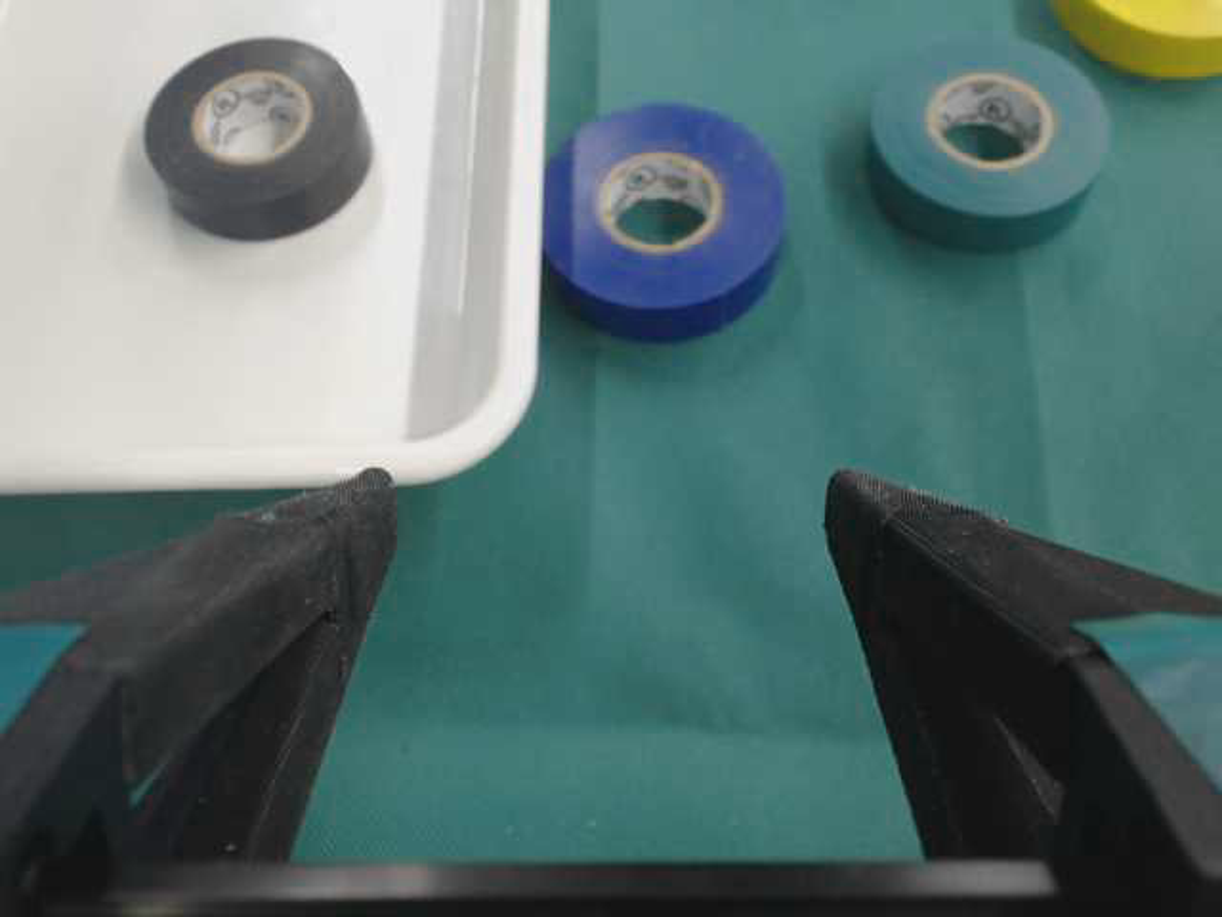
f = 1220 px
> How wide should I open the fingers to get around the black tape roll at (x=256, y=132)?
About 0.064m across.
